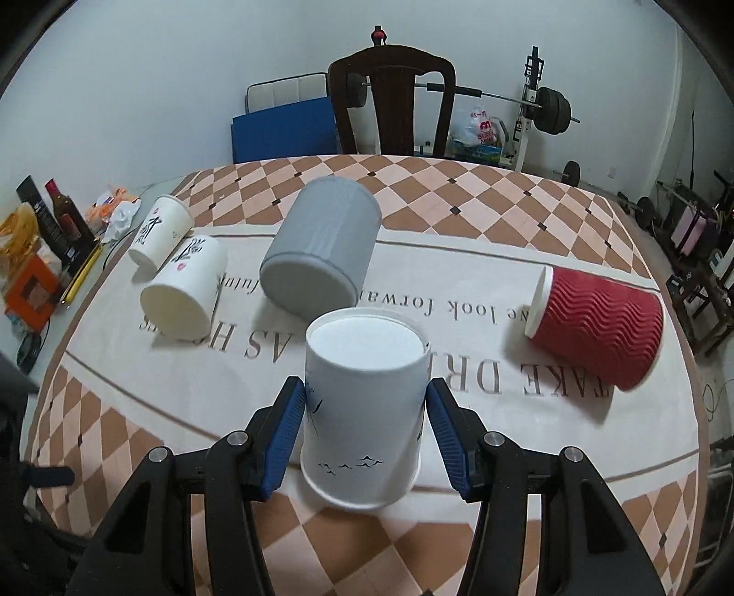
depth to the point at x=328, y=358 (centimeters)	9.9
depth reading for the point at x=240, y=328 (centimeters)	24.5
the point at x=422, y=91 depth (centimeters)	160.2
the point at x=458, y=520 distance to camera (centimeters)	14.2
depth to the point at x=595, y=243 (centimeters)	29.1
